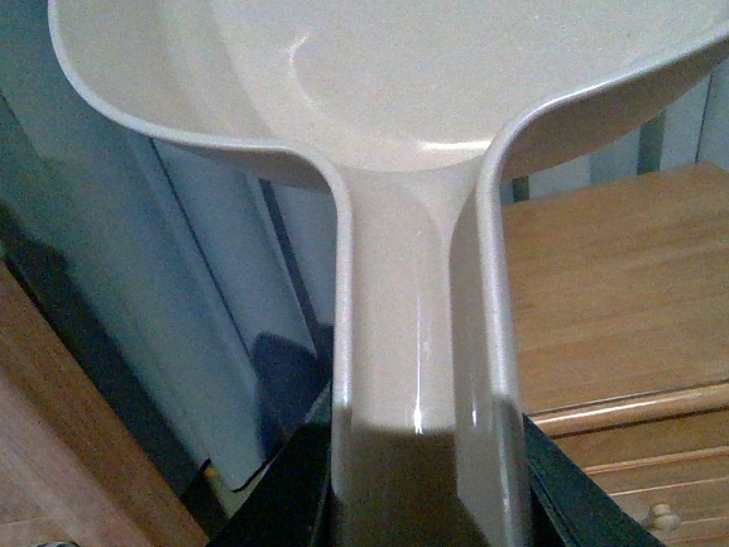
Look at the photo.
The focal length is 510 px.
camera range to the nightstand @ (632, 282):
0.539m
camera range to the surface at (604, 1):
0.156m
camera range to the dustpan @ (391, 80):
0.176m
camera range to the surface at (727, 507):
0.487m
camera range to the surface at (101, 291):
0.807m
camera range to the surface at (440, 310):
0.093m
